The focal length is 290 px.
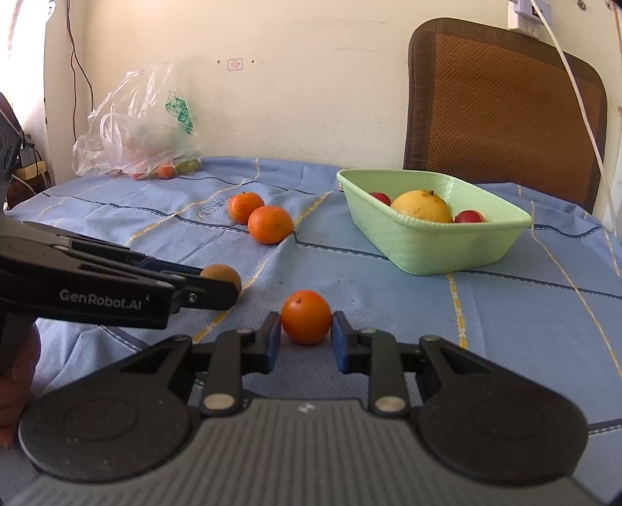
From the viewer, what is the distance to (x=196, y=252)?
0.258 meters

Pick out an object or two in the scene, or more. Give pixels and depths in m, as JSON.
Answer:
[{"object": "yellow fruit", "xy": [422, 206], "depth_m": 0.222}, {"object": "small orange", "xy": [306, 316], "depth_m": 0.139}, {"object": "green basket", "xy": [428, 249], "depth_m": 0.207}]

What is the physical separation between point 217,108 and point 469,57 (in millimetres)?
473

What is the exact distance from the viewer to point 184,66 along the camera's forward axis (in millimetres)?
493

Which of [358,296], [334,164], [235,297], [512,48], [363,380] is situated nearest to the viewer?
[363,380]

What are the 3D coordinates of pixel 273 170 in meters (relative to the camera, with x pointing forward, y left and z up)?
(0.504, 0.055, 0.143)

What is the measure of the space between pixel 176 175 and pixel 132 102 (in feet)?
0.665

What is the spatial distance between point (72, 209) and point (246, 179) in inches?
12.35

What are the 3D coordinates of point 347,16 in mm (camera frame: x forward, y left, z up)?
(362, -73, 385)

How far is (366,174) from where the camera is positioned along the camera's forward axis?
1.110 ft

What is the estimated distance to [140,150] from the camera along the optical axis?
466mm

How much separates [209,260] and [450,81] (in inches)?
16.30

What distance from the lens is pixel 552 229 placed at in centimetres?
31.9

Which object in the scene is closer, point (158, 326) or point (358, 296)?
point (158, 326)

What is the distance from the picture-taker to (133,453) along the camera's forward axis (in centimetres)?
3.6

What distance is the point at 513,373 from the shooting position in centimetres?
5.7

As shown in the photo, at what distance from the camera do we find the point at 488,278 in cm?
22.3

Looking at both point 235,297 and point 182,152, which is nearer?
point 235,297
